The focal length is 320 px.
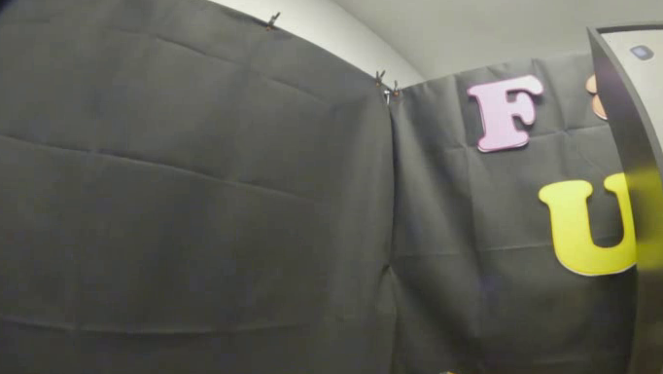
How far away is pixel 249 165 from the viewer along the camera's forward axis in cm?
79.6

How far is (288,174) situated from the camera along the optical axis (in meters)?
0.883

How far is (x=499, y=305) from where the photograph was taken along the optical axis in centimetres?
78.7

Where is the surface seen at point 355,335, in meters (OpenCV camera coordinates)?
(0.062, 0.511, 0.846)

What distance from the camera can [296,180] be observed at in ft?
2.950

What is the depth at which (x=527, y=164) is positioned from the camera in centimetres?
89.0

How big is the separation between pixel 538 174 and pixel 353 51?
161.7 cm

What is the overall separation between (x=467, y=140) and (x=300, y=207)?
67.0 cm

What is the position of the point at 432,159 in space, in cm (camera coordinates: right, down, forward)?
(37.6, -12.5, 112.8)

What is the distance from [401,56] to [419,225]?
88.87 inches

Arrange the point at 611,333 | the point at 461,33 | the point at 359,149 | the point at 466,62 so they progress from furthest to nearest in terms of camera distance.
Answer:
the point at 466,62
the point at 461,33
the point at 359,149
the point at 611,333

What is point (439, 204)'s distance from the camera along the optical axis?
104.3 centimetres

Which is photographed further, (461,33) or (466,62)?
(466,62)

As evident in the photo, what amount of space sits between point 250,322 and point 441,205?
2.485 ft

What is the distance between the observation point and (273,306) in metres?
0.710

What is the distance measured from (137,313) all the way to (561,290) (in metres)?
1.081

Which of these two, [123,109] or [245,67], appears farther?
[245,67]

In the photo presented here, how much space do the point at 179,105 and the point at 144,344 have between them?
24.03 inches

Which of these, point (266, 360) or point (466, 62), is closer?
point (266, 360)

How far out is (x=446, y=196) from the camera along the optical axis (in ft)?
3.402

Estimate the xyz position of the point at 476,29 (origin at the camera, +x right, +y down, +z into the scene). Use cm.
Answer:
(112.5, -154.1, 208.3)

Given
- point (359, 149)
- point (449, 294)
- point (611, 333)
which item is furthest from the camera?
point (359, 149)

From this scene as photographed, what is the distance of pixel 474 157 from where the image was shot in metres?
1.022
